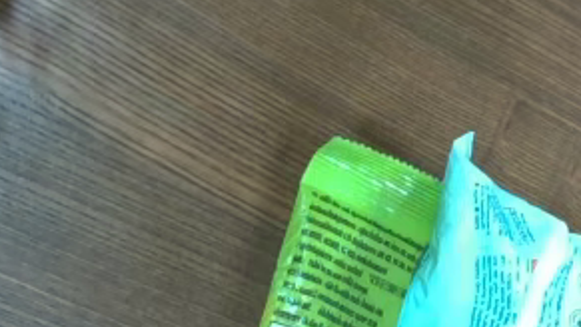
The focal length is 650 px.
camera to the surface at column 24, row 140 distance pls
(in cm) The surface at column 24, row 140 sits about 23.3 centimetres away.
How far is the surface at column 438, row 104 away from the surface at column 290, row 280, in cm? Close to 9.9 centimetres.
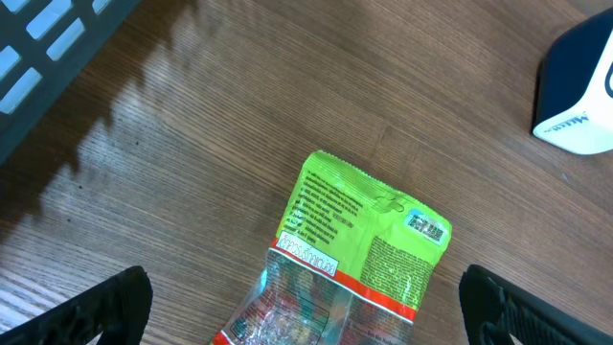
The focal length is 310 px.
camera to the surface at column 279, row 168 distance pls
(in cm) The surface at column 279, row 168 sits about 24.3 centimetres away.
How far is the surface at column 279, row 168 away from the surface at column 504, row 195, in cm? Close to 22.5 centimetres.
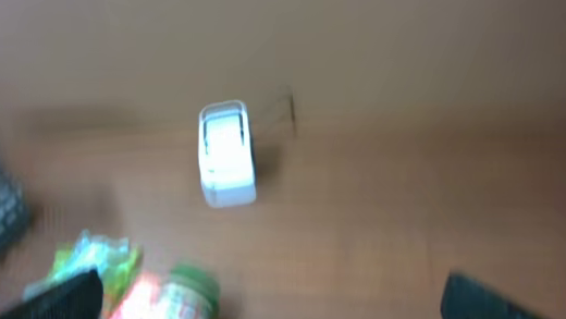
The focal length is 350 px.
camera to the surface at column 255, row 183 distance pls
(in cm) The surface at column 255, row 183 sits about 60.5 centimetres away.
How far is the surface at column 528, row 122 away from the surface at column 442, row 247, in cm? Close to 31.7 centimetres.
